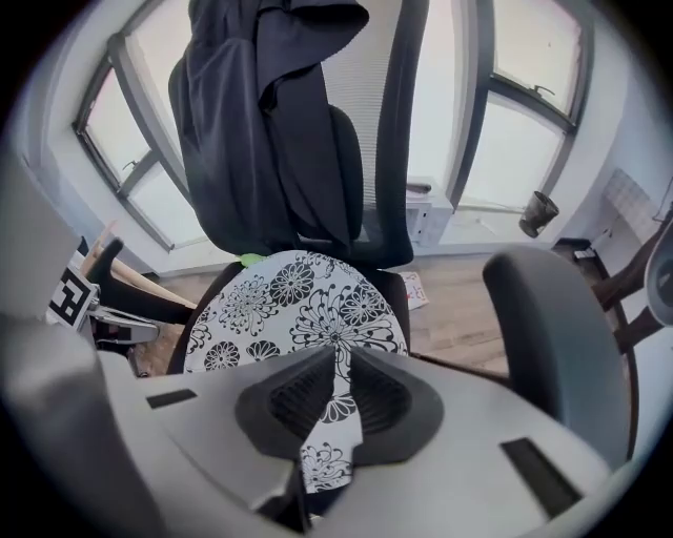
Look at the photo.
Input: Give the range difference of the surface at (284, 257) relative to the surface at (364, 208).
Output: roughly 7.9 centimeters
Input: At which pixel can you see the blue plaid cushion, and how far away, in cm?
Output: not in this picture
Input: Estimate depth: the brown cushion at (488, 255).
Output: no brown cushion in view
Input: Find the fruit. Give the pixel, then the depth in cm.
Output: not found
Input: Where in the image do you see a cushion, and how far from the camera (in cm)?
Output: (296, 310), 25.9 centimeters
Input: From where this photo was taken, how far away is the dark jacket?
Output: roughly 16.0 centimeters
